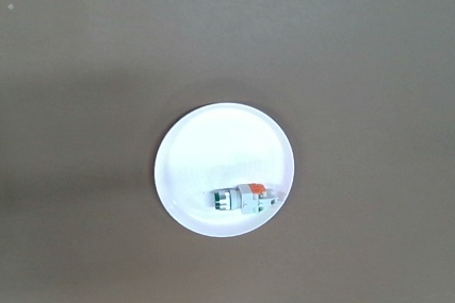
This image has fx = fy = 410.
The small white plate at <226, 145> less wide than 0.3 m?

yes

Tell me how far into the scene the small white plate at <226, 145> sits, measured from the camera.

The small white plate at <226, 145> sits about 0.545 m away.

